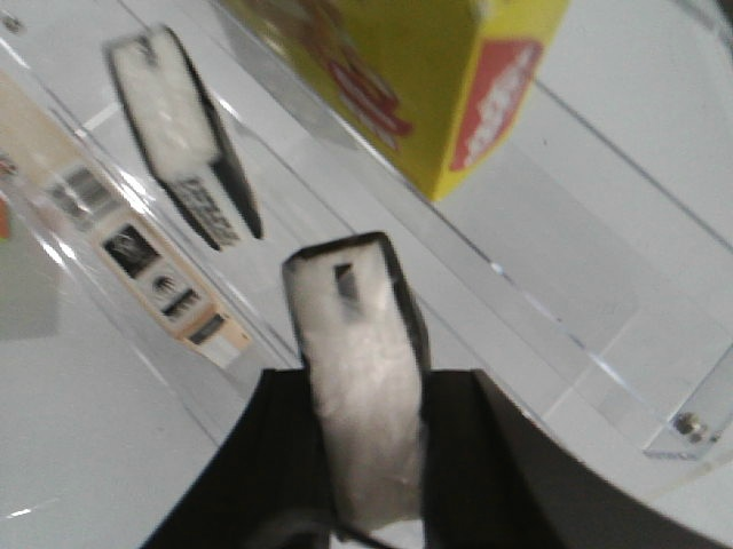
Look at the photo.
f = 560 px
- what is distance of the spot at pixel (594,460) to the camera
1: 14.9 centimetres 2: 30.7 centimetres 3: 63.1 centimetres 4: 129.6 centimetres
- 2
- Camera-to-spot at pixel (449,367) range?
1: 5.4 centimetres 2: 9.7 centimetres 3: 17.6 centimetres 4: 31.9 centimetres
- 4
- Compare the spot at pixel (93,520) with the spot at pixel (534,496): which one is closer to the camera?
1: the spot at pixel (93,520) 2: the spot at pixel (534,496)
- 2
